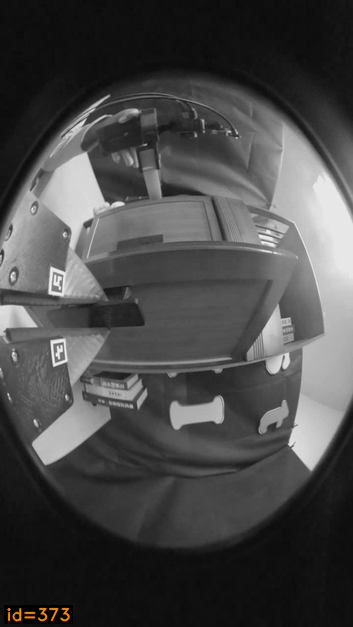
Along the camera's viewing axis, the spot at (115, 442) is 593 mm out.
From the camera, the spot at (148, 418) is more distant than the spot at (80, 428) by 267 mm.
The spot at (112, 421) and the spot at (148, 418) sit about 238 mm from each other.
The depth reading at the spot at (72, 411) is 365 mm.
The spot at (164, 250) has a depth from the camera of 127 mm.
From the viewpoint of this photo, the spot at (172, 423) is 625 mm away.
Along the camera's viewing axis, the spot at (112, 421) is 636 mm out.
